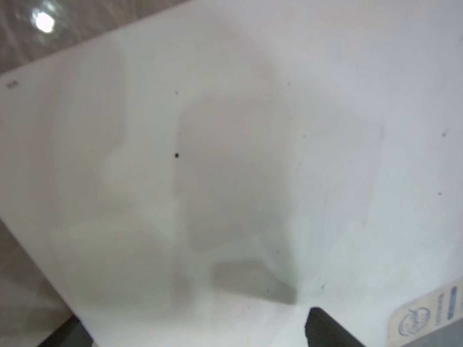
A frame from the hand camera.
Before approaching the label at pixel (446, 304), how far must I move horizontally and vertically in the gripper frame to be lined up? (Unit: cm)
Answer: right 16.1, down 3.8
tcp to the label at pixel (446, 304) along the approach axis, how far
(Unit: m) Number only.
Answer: 0.037
